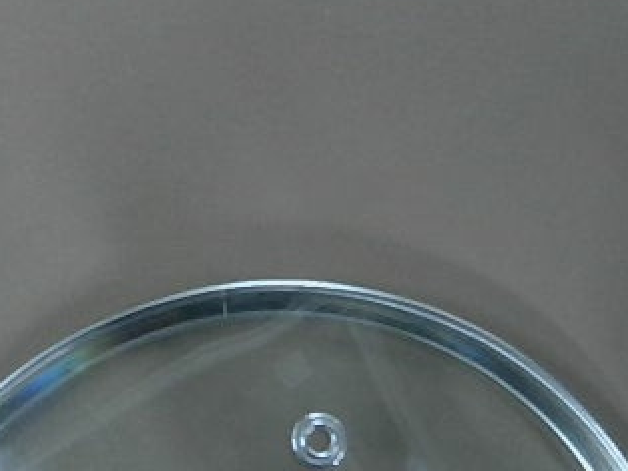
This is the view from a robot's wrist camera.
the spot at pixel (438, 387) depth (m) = 0.208
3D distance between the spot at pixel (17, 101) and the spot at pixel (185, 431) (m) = 0.080
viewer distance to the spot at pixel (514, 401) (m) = 0.209
